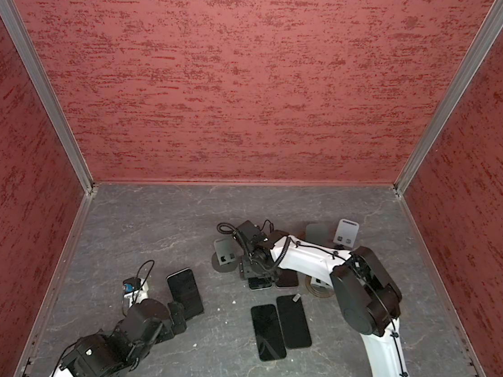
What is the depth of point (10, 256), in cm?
83.5
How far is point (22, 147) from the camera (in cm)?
88.4
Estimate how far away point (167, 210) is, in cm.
115.6
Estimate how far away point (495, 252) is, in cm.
83.4
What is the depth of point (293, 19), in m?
0.819
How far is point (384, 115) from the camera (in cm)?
103.5
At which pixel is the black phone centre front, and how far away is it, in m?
(293, 318), 0.903 m
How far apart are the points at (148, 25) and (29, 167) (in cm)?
50.4
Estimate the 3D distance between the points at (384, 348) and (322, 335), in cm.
31.2
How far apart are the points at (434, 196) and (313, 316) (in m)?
0.585
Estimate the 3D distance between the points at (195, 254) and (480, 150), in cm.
85.7
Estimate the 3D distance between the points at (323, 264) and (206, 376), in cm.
44.4
